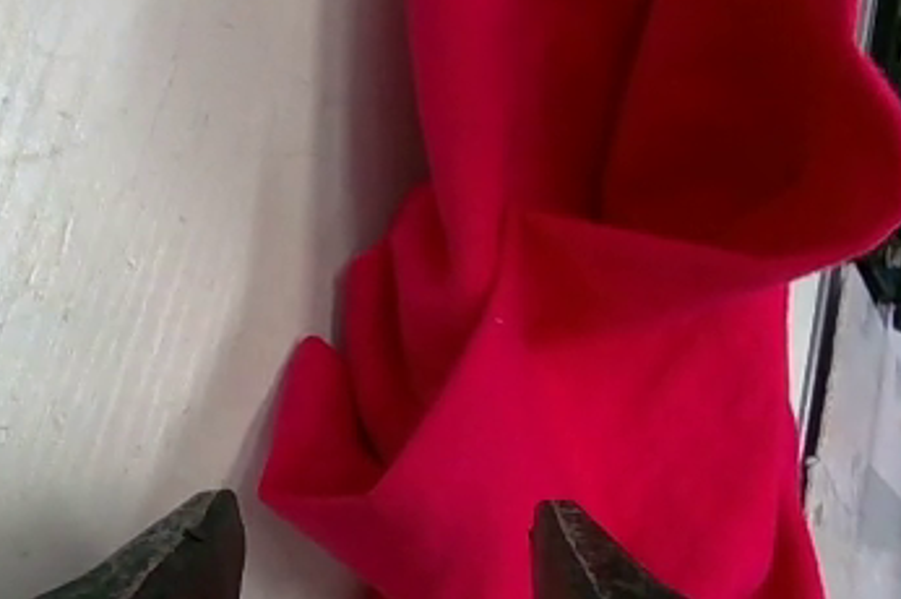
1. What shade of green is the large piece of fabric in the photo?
It isn't green; it's red.
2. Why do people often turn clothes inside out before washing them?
It helps protect the outer side from fading and wear.
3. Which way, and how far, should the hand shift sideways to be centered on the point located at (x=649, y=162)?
Right by 0.050 meters
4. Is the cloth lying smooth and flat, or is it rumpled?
The cloth is rumpled, with several loose folds.
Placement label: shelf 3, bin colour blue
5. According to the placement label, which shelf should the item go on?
Shelf 3
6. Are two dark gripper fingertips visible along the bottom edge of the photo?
Yes, two dark fingertips show at the bottom edge.
